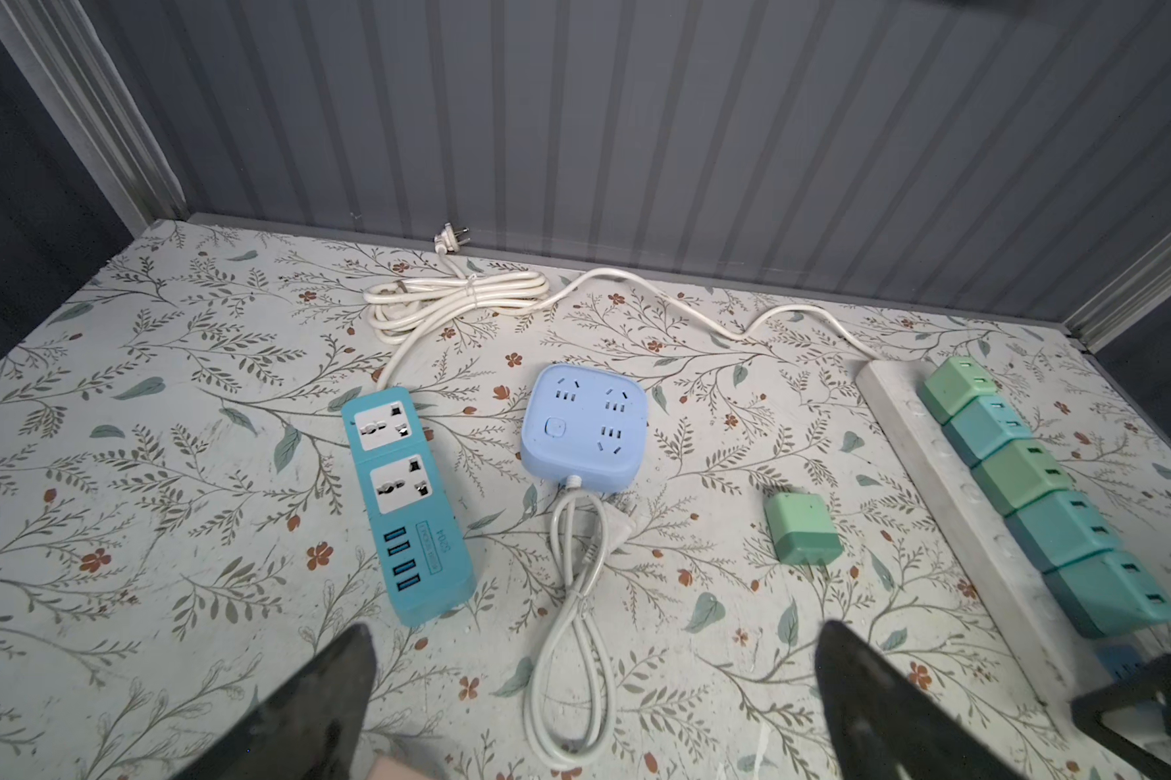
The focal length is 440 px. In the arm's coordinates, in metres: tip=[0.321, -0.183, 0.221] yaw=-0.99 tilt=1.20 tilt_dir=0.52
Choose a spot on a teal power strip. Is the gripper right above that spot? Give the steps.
Teal power strip: at (407, 504)
Going straight down, the gripper lands at: (538, 753)
Gap right in the image ≈ -0.097 m
Gap up in the image ≈ 0.121 m
Image right, in the arm's axes = (cos(yaw), sin(yaw)) = (cos(-0.99), sin(-0.99)) = (0.549, -0.836)
Image up, in the arm's axes = (-sin(yaw), cos(yaw)) = (0.836, 0.549)
Move = gap right · image right + gap up · image up = -0.097 · (0.549, -0.836) + 0.121 · (0.836, 0.549) = (0.048, 0.148) m
Target = tip + move = (0.321, -0.183) + (0.048, 0.148) = (0.369, -0.035) m
Length of the move = √(0.048² + 0.148²) = 0.156 m
Lined up (within 0.02 m)? 0.156 ≥ 0.02, so no
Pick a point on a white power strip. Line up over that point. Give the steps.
White power strip: at (900, 409)
Going straight down, the gripper lands at: (538, 753)
Gap right in the image ≈ 0.321 m
Gap up in the image ≈ 0.239 m
Image right, in the arm's axes = (cos(yaw), sin(yaw)) = (cos(-0.99), sin(-0.99)) = (0.549, -0.836)
Image up, in the arm's axes = (-sin(yaw), cos(yaw)) = (0.836, 0.549)
Move = gap right · image right + gap up · image up = 0.321 · (0.549, -0.836) + 0.239 · (0.836, 0.549) = (0.376, -0.137) m
Target = tip + move = (0.321, -0.183) + (0.376, -0.137) = (0.697, -0.320) m
Length of the move = √(0.376² + (-0.137)²) = 0.400 m
Lined up before moving (within 0.02 m)? 0.400 ≥ 0.02, so no
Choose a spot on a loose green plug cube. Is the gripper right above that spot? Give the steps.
Loose green plug cube: at (802, 531)
Going straight down, the gripper lands at: (538, 753)
Gap right in the image ≈ 0.184 m
Gap up in the image ≈ 0.121 m
Image right, in the arm's axes = (cos(yaw), sin(yaw)) = (cos(-0.99), sin(-0.99)) = (0.549, -0.836)
Image up, in the arm's axes = (-sin(yaw), cos(yaw)) = (0.836, 0.549)
Move = gap right · image right + gap up · image up = 0.184 · (0.549, -0.836) + 0.121 · (0.836, 0.549) = (0.202, -0.087) m
Target = tip + move = (0.321, -0.183) + (0.202, -0.087) = (0.523, -0.270) m
Length of the move = √(0.202² + (-0.087)²) = 0.220 m
Lined up (within 0.02 m)? 0.220 ≥ 0.02, so no
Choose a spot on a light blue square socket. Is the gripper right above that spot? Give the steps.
Light blue square socket: at (584, 432)
Going straight down, the gripper lands at: (538, 753)
Gap right in the image ≈ 0.022 m
Gap up in the image ≈ 0.188 m
Image right, in the arm's axes = (cos(yaw), sin(yaw)) = (cos(-0.99), sin(-0.99)) = (0.549, -0.836)
Image up, in the arm's axes = (-sin(yaw), cos(yaw)) = (0.836, 0.549)
Move = gap right · image right + gap up · image up = 0.022 · (0.549, -0.836) + 0.188 · (0.836, 0.549) = (0.169, 0.085) m
Target = tip + move = (0.321, -0.183) + (0.169, 0.085) = (0.490, -0.098) m
Length of the move = √(0.169² + 0.085²) = 0.189 m
Lined up (within 0.02 m)? 0.189 ≥ 0.02, so no
